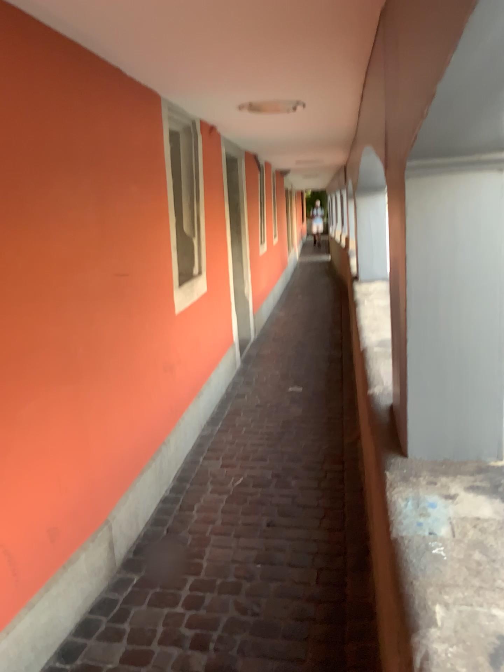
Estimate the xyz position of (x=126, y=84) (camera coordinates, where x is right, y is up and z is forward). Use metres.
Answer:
(-0.55, 1.08, 2.38)

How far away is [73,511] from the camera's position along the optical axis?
192cm

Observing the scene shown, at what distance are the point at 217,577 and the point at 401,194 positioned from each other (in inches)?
59.7

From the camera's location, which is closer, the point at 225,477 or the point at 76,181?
the point at 76,181

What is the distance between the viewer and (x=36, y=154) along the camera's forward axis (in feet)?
5.56

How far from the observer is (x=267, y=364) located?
489 centimetres

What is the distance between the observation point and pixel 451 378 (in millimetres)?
1610

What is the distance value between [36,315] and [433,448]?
1274 mm

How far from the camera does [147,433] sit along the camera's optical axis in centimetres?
261

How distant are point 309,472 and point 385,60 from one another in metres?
1.98

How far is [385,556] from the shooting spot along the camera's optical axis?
54.0 inches

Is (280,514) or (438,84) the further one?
(280,514)

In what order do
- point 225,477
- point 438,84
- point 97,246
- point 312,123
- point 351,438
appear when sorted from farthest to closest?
point 312,123, point 351,438, point 225,477, point 97,246, point 438,84

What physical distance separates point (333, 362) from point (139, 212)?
276 centimetres

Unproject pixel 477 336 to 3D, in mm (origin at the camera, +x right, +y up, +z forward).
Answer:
(637, -6, 1571)

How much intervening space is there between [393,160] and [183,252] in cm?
198

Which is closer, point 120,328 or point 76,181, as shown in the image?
point 76,181

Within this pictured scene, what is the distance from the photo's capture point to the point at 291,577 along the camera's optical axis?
2.07m

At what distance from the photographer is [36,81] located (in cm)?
169

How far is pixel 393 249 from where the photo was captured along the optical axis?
163 centimetres

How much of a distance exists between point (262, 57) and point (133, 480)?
184cm

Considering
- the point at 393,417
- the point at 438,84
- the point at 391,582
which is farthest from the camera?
the point at 393,417

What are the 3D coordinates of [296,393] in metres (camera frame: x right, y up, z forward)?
(0.32, -0.45, 4.13)
